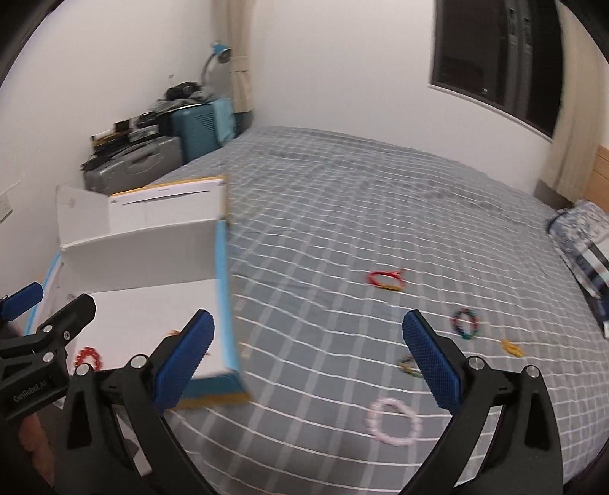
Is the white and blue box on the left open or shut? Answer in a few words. It is open.
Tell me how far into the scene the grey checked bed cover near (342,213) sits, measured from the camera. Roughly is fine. About 0.63 metres.
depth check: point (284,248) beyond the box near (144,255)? Yes.
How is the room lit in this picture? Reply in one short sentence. The room is evenly and fairly brightly lit, with no harsh shadows on the bed.
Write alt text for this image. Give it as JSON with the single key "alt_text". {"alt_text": "Black grippers with blue pads over a bed with a grey checked cover, with bracelet-like loops scattered on it and an open white and blue box at the left."}
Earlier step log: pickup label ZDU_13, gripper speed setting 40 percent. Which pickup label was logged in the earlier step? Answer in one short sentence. The pickup label logged was ZDU_13.
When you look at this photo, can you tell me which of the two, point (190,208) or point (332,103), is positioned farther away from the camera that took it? The farther one is point (332,103).
